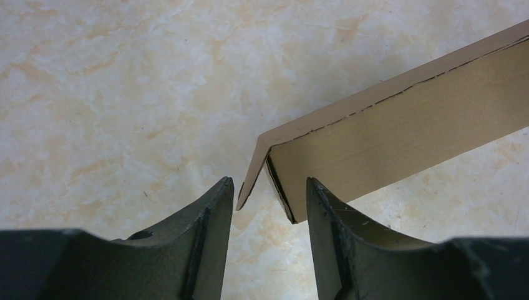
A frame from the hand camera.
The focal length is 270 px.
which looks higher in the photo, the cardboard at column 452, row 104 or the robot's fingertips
The cardboard at column 452, row 104
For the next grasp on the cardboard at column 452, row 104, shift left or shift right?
Right
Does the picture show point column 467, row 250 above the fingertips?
No
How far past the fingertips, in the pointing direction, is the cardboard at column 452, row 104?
6.7 centimetres
